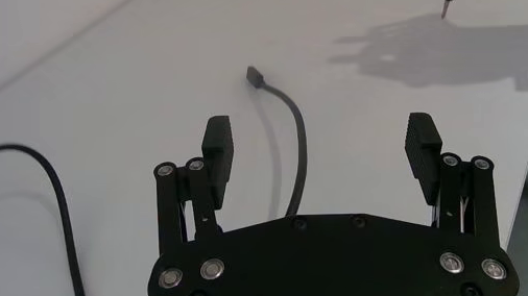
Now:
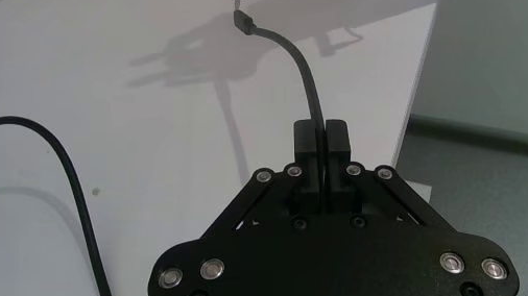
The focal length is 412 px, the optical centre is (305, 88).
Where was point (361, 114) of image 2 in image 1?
hidden
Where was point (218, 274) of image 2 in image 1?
on the gripper
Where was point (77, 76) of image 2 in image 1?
[117, 149]
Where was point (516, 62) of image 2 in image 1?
out of view
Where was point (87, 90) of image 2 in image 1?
[123, 169]
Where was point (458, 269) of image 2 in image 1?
on the gripper
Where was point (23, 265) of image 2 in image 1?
out of view
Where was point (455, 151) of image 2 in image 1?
out of view
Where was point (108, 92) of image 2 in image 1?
[144, 176]
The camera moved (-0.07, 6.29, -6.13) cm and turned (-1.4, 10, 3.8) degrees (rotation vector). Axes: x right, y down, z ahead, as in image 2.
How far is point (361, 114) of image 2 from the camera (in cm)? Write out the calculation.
Match in image 1: hidden, so can't triangulate
Estimated depth ≈ 28.4 cm
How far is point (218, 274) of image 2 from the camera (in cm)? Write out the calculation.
Match in image 1: it moves with the camera, so can't triangulate
Estimated depth ≈ 9.9 cm
